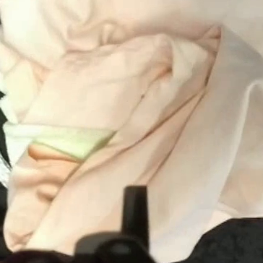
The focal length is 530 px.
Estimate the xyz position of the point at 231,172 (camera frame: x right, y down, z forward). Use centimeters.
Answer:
(5.7, 2.3, 30.1)

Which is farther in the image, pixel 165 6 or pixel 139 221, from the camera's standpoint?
pixel 165 6

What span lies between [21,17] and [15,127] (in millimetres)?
75

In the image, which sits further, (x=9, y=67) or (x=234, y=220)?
(x=234, y=220)

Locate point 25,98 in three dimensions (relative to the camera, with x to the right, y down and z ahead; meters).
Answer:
(-0.070, -0.022, 0.351)

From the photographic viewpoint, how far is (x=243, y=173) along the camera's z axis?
0.975 ft

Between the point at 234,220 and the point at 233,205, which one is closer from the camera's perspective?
the point at 233,205

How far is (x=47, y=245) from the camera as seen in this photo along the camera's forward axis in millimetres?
364

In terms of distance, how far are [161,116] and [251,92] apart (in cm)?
6.0

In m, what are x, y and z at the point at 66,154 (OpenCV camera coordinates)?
(-0.045, 0.016, 0.365)

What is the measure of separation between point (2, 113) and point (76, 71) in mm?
101

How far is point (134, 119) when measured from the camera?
0.330m

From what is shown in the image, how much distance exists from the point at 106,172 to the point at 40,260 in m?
0.231

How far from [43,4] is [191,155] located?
0.127m

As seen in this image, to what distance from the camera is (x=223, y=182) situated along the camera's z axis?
11.72 inches

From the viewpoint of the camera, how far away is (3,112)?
383mm

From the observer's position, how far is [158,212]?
0.291 metres

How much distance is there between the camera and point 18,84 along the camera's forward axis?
0.347 m

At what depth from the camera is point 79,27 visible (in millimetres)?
323

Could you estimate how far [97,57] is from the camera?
322 millimetres

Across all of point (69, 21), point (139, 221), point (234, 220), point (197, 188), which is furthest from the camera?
point (234, 220)

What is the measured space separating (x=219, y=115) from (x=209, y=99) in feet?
0.040

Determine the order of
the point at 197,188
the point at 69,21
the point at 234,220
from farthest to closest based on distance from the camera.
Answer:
the point at 234,220 > the point at 69,21 > the point at 197,188
